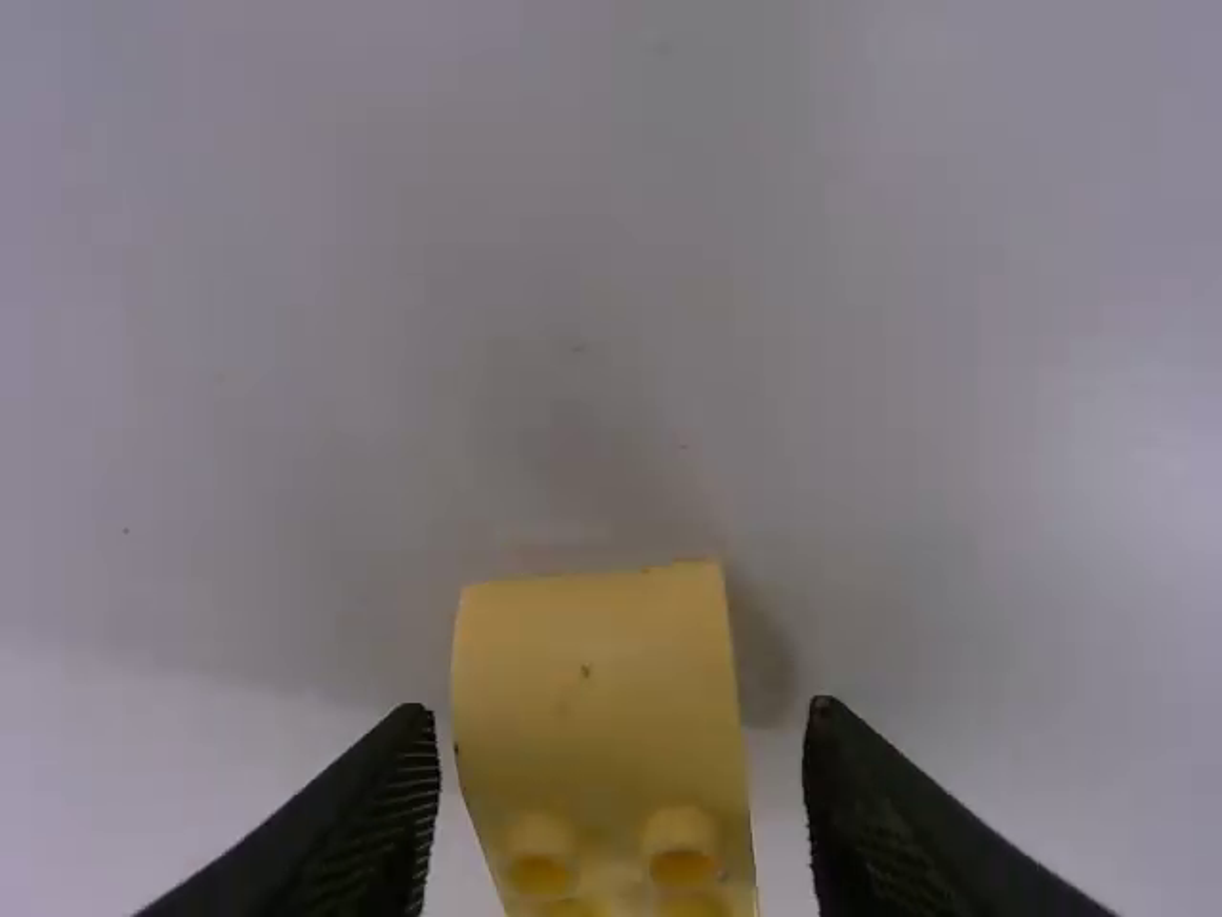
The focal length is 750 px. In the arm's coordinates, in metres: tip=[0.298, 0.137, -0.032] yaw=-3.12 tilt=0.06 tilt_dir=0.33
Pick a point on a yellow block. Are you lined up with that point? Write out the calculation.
Yellow block: pixel (600, 753)
Going straight down, the gripper lands at: (618, 742)
Offset right in the picture ≈ -0.001 m
Offset up in the picture ≈ 0.012 m
Picture right, in the arm's axes = (cos(yaw), sin(yaw)) = (cos(-3.12), sin(-3.12)) = (-1.000, -0.022)
Picture up, in the arm's axes = (-sin(yaw), cos(yaw)) = (0.022, -1.000)
Move = offset right * picture right + offset up * picture up = -0.001 * (-1.000, -0.022) + 0.012 * (0.022, -1.000) = (0.001, -0.012) m
Goal = tip + move = (0.298, 0.137) + (0.001, -0.012) = (0.299, 0.125) m
Length of the move = sqrt(0.001^2 + (-0.012)^2) = 0.012 m
Lined up (within 0.02 m)? 0.012 < 0.02, so yes
